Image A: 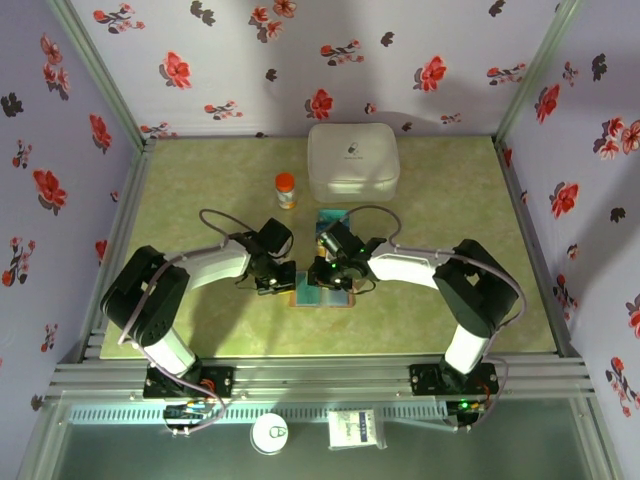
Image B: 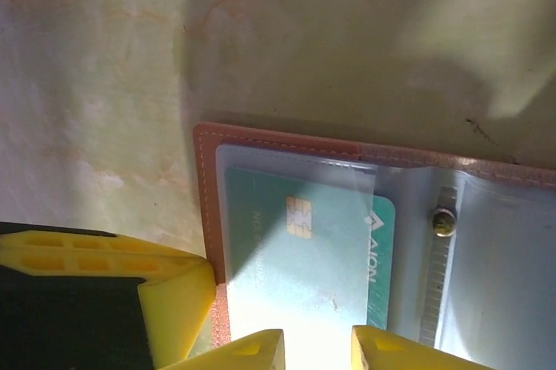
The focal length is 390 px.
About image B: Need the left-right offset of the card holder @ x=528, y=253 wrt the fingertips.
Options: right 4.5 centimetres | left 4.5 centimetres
right 4.5 centimetres
